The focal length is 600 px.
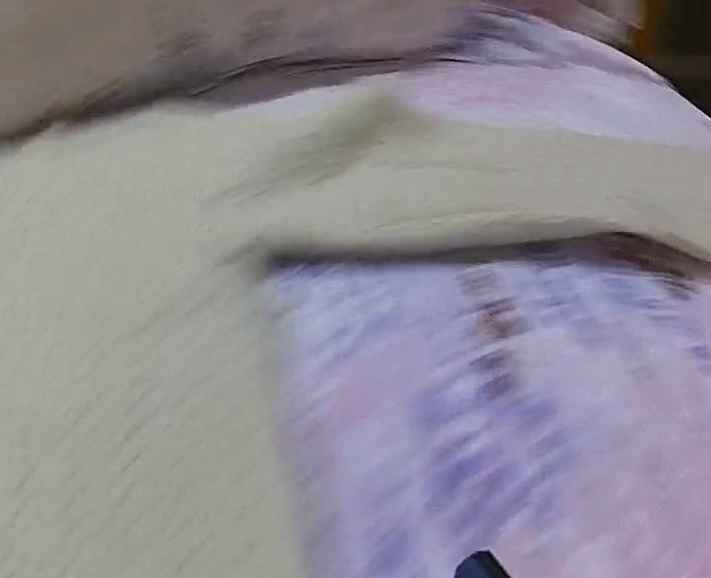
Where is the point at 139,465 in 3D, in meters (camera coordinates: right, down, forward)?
(-0.071, 0.058, 0.183)

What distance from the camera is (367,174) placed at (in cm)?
32.0

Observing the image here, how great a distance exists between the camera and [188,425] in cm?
19.6

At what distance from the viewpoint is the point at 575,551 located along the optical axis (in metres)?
0.161

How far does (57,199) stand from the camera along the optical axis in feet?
1.036

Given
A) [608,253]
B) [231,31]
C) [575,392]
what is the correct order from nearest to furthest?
1. [575,392]
2. [608,253]
3. [231,31]

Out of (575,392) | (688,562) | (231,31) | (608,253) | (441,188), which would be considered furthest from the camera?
(231,31)

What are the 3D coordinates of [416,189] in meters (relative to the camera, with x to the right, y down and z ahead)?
(0.032, -0.051, 0.305)

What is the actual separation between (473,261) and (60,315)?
183mm

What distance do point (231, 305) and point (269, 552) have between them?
114 millimetres

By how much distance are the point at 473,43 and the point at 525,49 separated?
0.053 m

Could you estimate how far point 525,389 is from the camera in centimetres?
20.9

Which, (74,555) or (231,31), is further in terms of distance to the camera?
(231,31)

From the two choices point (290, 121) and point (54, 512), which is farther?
point (290, 121)

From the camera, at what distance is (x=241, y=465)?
18.5cm

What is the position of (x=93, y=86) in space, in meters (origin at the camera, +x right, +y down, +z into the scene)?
(-0.175, -0.151, 0.380)

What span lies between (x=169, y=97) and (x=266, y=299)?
240 mm

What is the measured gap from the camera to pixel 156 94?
0.405 metres

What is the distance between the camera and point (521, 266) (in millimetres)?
262

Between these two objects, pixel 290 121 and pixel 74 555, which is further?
pixel 290 121

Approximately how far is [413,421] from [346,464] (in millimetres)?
28

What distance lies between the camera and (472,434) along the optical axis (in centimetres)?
19.5

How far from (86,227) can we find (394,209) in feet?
0.515
